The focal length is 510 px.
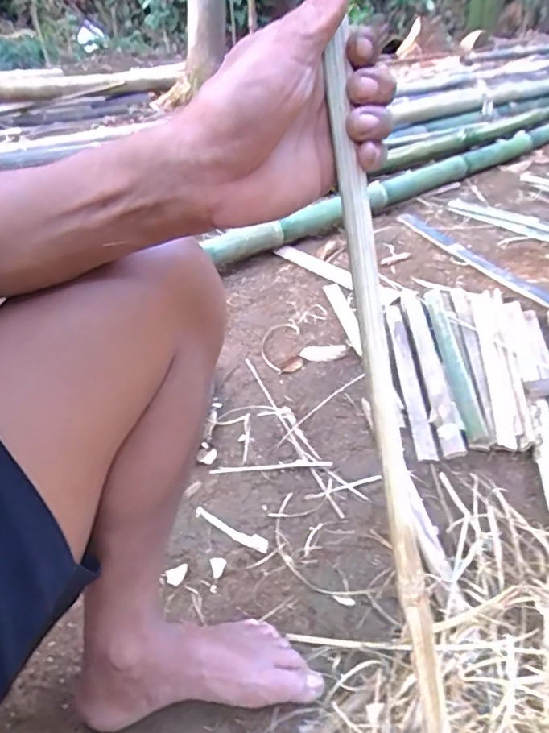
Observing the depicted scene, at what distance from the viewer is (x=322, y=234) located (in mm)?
1321

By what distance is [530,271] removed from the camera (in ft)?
3.844

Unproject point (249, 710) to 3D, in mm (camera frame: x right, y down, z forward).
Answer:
(-25, 339, 507)

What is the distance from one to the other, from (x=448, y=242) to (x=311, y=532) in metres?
0.884

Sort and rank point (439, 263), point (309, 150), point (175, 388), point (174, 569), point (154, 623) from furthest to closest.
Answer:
point (439, 263), point (174, 569), point (154, 623), point (175, 388), point (309, 150)

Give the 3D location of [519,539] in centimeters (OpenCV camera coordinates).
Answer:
(31.3, 22.0, 65.6)

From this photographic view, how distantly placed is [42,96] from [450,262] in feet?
6.888

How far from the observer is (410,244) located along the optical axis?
1.304m

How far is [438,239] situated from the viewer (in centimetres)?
128.8

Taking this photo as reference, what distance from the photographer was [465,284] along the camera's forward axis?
1.161 metres

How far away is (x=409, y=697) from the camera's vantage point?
0.492 metres

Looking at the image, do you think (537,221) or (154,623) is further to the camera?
(537,221)

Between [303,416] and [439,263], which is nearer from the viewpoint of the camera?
[303,416]

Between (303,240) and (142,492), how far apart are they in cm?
101.4

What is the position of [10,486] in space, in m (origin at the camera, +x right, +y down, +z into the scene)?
(-0.165, 0.074, 0.320)

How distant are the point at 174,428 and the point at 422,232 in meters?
1.118

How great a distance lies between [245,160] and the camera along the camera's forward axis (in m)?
0.230

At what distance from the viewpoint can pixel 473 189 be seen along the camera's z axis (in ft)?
5.122

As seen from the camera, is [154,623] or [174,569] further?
[174,569]

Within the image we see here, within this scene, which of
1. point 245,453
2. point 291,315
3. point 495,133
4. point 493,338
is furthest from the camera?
point 495,133

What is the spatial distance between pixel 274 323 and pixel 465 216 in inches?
28.56

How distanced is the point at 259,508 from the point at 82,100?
2.397m

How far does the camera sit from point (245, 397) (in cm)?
86.5
